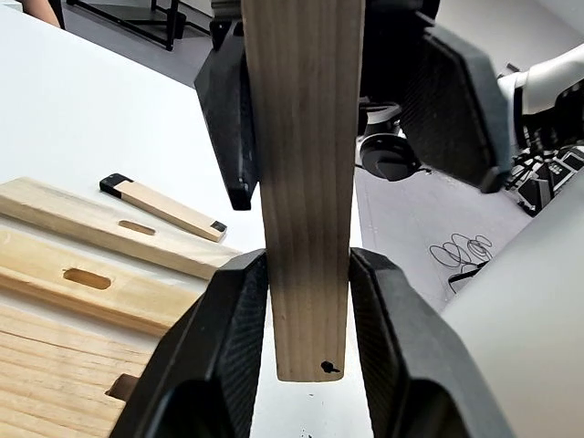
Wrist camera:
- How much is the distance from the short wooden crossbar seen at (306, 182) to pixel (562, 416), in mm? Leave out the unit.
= 186
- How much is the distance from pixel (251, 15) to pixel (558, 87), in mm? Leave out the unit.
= 269
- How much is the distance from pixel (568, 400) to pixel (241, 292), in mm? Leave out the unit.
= 187
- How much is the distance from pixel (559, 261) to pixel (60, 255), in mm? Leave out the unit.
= 329
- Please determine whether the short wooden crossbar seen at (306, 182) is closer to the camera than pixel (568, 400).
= yes
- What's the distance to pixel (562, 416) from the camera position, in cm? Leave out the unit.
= 14.1
